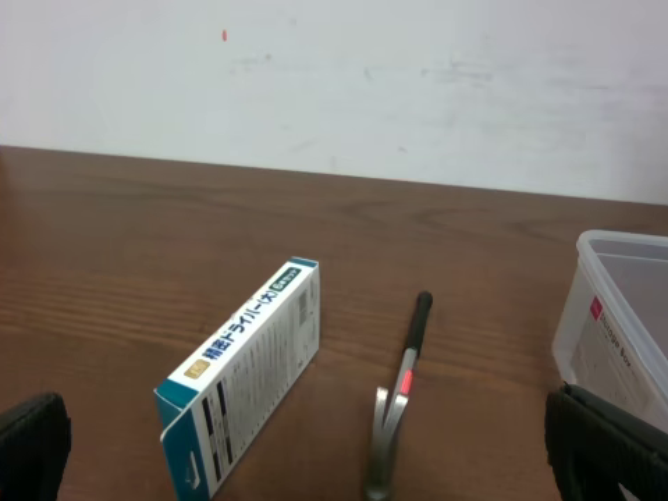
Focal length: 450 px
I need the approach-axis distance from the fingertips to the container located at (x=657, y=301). 19.5 centimetres
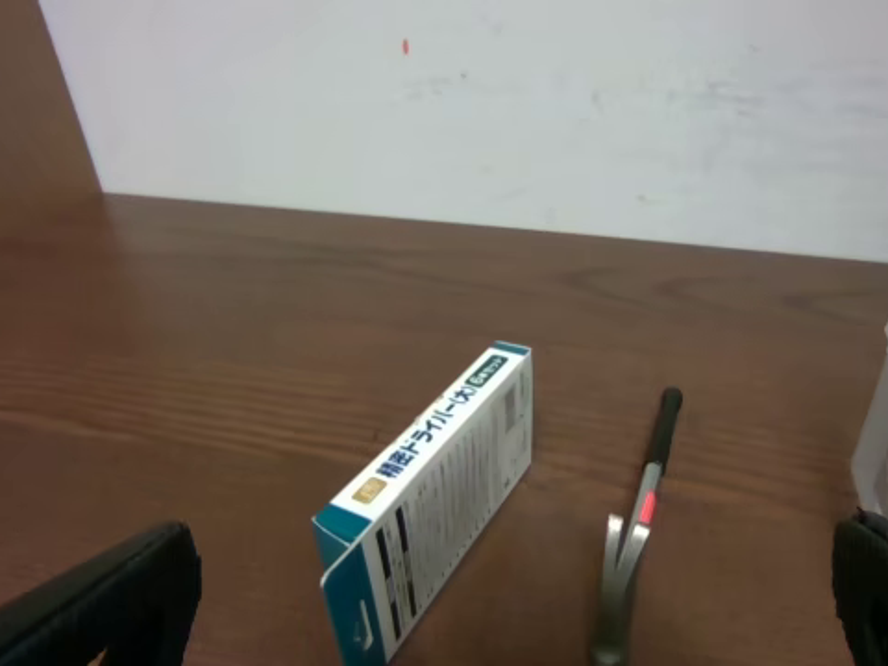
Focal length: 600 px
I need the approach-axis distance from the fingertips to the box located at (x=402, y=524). 10.0 centimetres
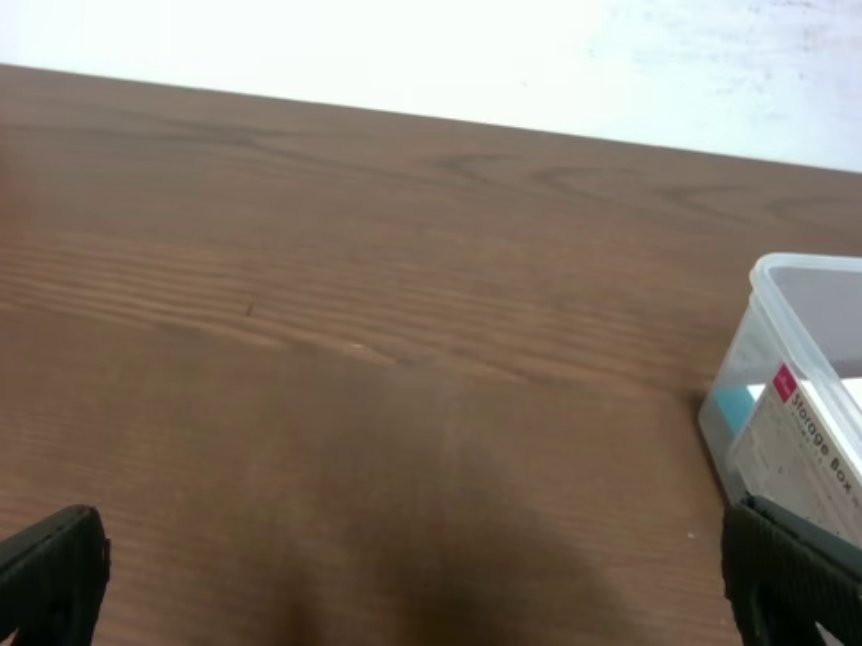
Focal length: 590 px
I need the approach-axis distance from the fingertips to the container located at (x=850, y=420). 8.6 centimetres
